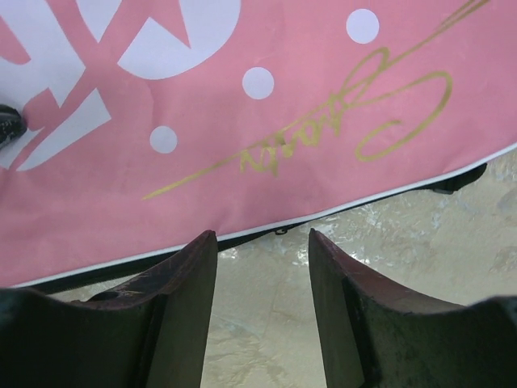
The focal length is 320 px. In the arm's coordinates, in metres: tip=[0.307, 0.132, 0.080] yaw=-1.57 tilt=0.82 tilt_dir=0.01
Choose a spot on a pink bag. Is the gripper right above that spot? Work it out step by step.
Pink bag: at (234, 117)
Going straight down, the gripper lands at: (263, 223)
Offset right in the image ≈ -0.018 m
Offset up in the image ≈ 0.064 m
Image right, in the arm's axes = (cos(yaw), sin(yaw)) = (cos(-1.57), sin(-1.57)) = (0.001, -1.000)
Image up, in the arm's axes = (-sin(yaw), cos(yaw)) = (1.000, 0.001)
Move = offset right × image right + offset up × image up = -0.018 × (0.001, -1.000) + 0.064 × (1.000, 0.001) = (0.064, 0.018) m
Goal = tip + move = (0.307, 0.132) + (0.064, 0.018) = (0.371, 0.150) m
Length of the move = √(0.064² + 0.018²) = 0.066 m
Lined up (within 0.02 m)? 0.066 ≥ 0.02, so no
